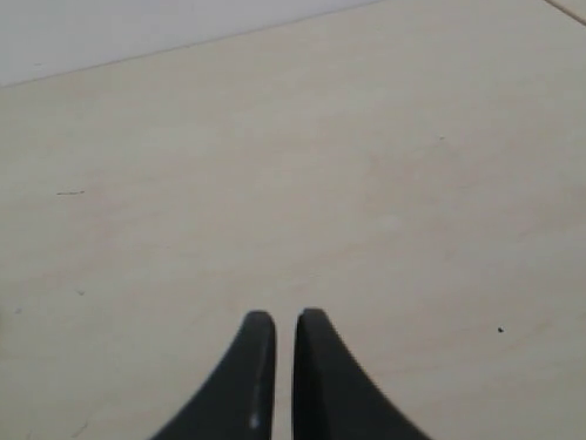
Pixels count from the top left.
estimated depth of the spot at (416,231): 0.359 m
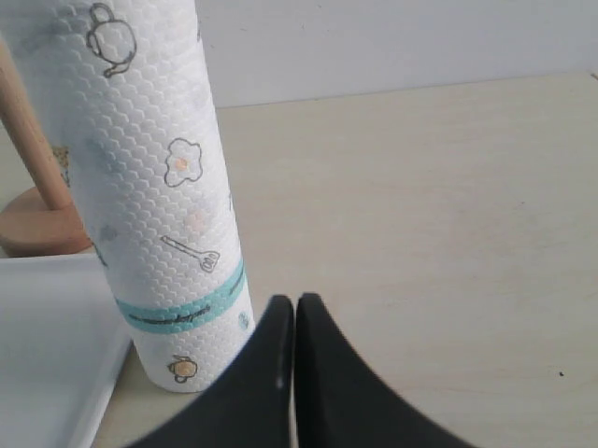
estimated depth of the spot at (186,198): 0.226 m
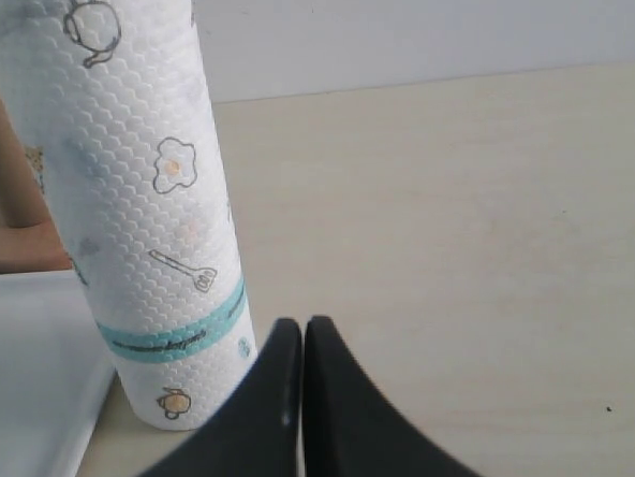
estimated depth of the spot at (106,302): 0.249 m
